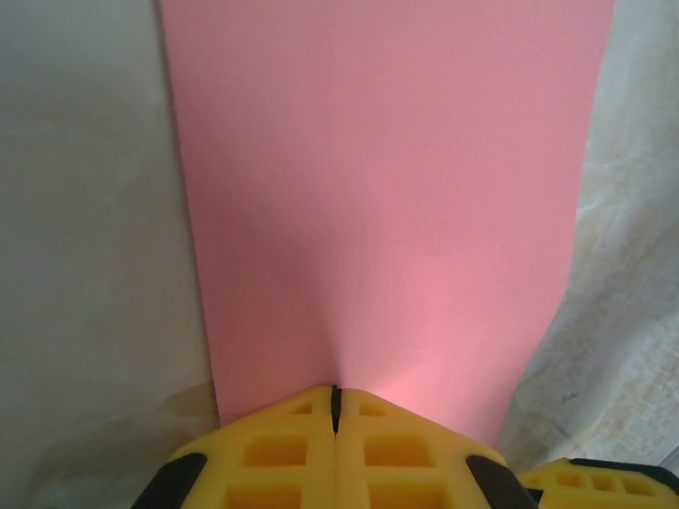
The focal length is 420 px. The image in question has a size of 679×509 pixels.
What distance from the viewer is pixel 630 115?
0.392 ft

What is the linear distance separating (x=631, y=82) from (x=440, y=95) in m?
0.072

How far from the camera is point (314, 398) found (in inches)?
3.32

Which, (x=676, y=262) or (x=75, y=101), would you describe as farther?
(x=676, y=262)

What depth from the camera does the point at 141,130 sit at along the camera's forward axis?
0.174ft

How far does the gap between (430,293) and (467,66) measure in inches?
1.98

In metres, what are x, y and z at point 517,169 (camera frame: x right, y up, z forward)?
(0.045, 0.022, 0.101)

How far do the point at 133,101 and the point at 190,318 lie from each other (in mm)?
33

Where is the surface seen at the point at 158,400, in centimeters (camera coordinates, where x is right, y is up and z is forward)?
(-2.9, -2.4, 7.0)

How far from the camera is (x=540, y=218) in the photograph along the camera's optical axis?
115 millimetres

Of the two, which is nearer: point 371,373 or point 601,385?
point 371,373

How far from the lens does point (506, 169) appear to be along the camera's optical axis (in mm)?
98

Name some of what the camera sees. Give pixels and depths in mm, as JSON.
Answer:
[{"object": "paper", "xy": [382, 191], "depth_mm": 80}]

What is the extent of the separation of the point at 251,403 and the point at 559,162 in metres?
0.097

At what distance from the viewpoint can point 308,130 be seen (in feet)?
0.219

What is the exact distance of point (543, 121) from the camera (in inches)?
3.89

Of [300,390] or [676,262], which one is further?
[676,262]

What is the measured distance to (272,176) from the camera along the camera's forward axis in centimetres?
6.6
